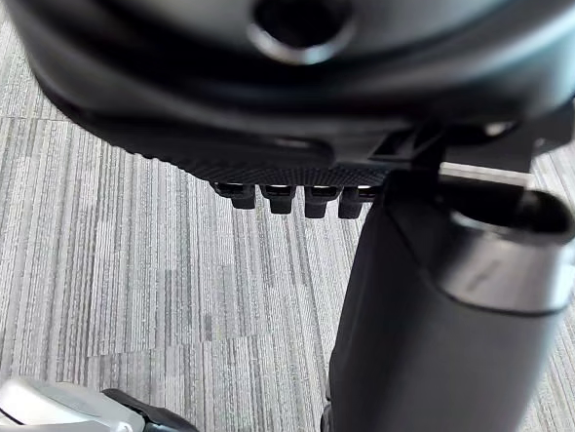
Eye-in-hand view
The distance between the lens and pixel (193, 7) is 42mm.
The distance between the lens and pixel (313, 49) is 44mm.
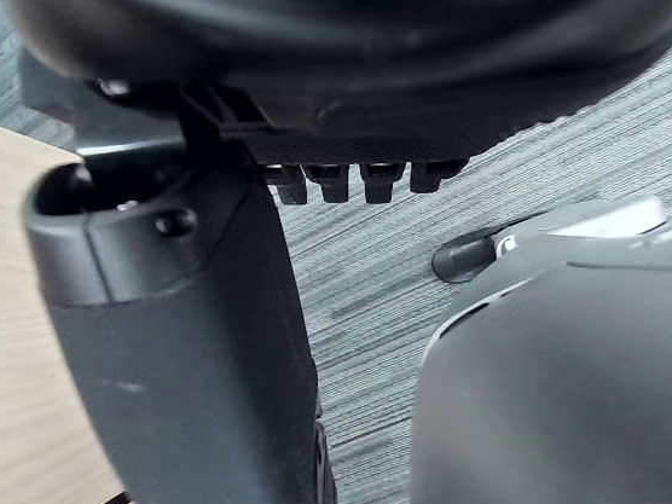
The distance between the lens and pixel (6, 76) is 875mm.
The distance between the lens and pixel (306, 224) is 636mm.
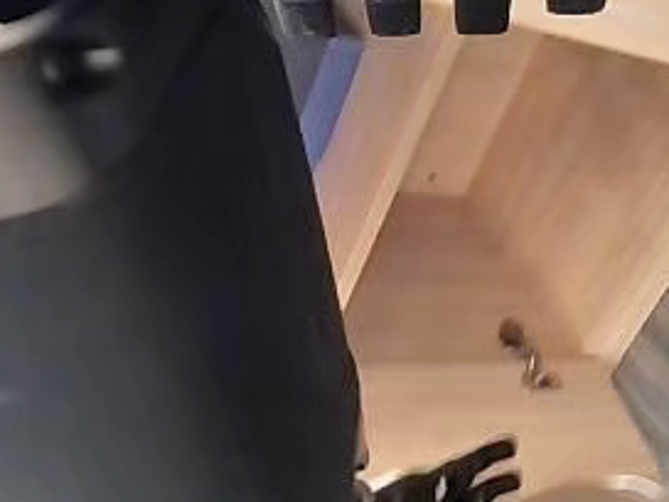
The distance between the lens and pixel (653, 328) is 909mm.
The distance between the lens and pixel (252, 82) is 61mm.
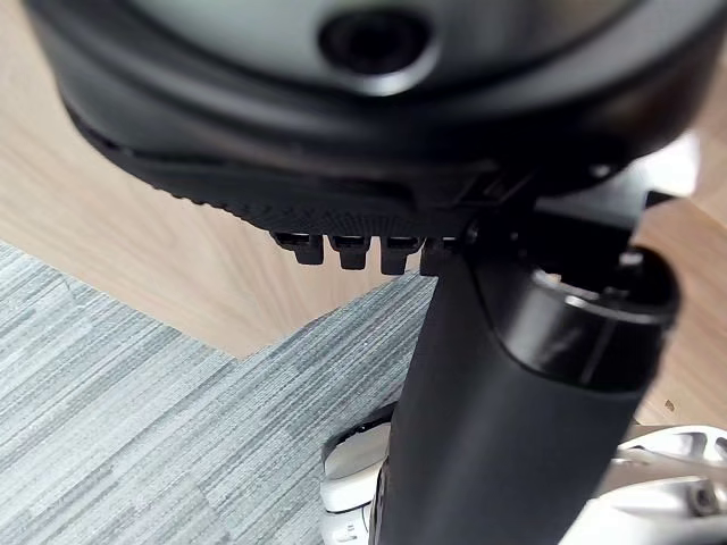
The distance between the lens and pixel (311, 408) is 575mm.
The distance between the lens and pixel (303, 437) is 561mm.
